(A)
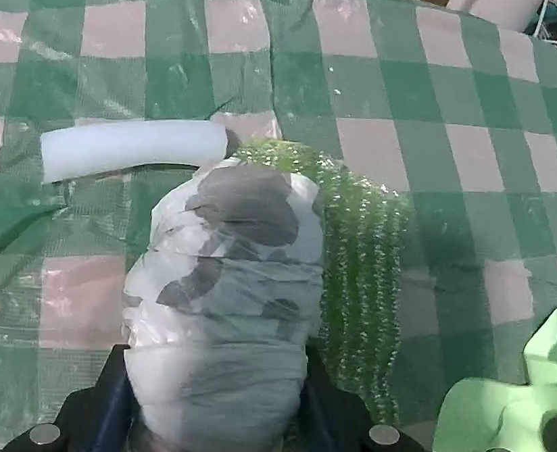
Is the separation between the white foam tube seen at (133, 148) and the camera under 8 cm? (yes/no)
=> no
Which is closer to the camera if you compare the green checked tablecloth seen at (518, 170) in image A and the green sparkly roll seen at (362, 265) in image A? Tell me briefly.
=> I'd say the green sparkly roll.
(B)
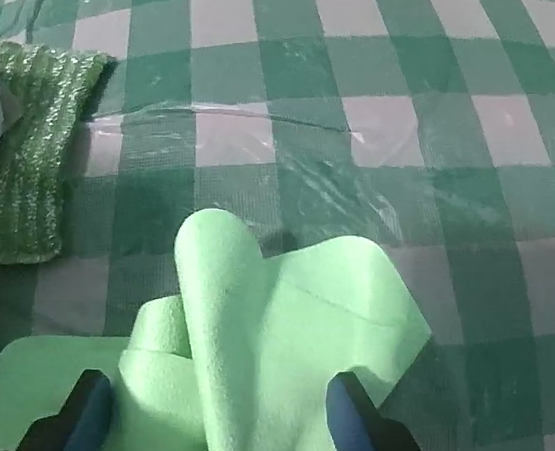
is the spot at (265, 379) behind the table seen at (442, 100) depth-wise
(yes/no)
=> no
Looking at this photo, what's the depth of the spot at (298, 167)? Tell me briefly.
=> Estimated at 15.8 cm.
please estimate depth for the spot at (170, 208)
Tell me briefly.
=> About 15.2 cm.
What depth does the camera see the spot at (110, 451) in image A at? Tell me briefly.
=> Close to 7.0 cm.
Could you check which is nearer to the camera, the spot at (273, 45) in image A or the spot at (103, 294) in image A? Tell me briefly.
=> I'd say the spot at (103, 294) in image A.
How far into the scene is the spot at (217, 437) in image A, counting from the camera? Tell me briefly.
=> About 8.3 cm from the camera.
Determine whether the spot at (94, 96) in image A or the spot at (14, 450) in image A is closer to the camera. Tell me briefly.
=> The spot at (14, 450) in image A is the nearer one.
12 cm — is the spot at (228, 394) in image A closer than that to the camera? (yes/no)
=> yes
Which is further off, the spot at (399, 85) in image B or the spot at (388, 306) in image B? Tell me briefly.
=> The spot at (399, 85) in image B, I'd say.
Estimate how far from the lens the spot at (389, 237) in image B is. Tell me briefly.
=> It's 14.6 cm away.
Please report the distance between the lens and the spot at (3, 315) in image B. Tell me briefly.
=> That's 13.3 cm.
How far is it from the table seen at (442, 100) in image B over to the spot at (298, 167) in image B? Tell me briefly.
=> Looks like 7.1 cm.
